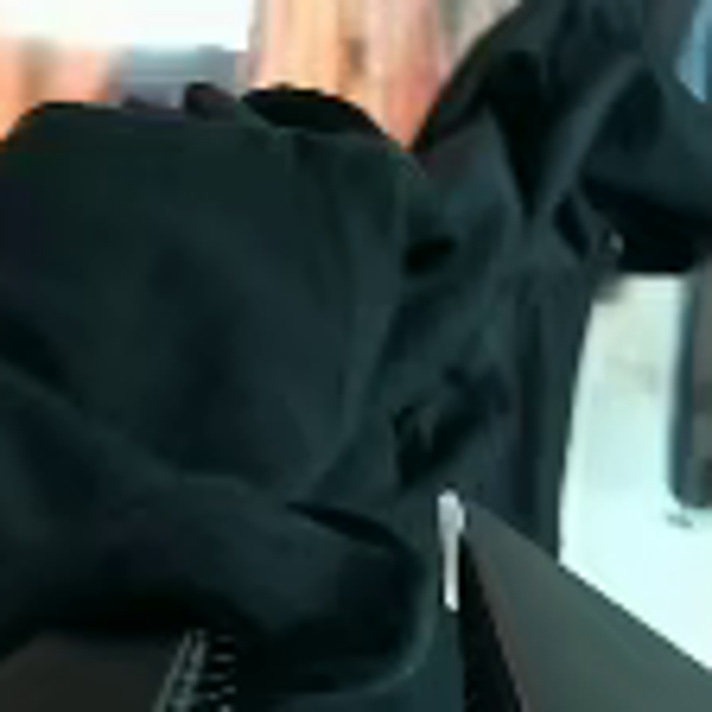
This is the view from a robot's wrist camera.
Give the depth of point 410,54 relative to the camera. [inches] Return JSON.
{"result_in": 18.6}
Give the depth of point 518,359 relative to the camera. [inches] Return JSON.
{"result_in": 22.6}
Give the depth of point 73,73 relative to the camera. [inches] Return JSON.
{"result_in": 12.8}
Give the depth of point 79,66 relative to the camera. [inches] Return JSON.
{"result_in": 12.9}
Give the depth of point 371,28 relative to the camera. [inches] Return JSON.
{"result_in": 17.5}
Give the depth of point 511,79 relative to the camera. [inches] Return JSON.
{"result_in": 20.4}
